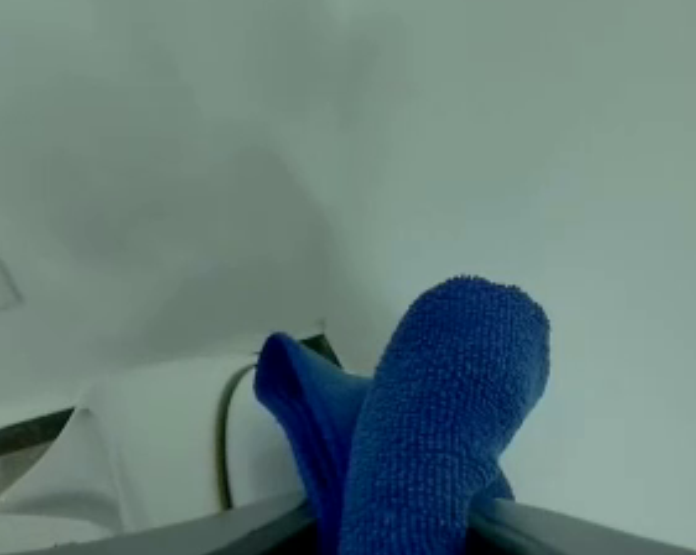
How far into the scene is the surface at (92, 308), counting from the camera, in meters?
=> I'd estimate 0.579 m.
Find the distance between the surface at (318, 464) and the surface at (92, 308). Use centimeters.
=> Around 64.6 cm, point to point.
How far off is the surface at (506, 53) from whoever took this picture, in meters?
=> About 0.296 m.
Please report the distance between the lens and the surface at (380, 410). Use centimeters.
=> Its depth is about 8.6 cm.
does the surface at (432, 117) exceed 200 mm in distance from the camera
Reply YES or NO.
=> YES
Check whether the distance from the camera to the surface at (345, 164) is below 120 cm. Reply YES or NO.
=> YES
